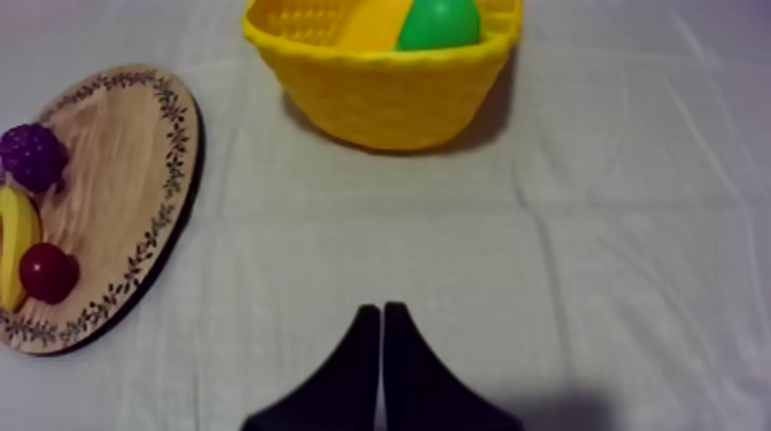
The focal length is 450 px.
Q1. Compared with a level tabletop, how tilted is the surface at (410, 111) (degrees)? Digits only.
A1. 84

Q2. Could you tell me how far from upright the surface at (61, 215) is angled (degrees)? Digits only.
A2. 88

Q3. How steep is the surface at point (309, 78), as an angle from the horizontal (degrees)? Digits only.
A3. 84

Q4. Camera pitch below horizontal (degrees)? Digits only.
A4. 63

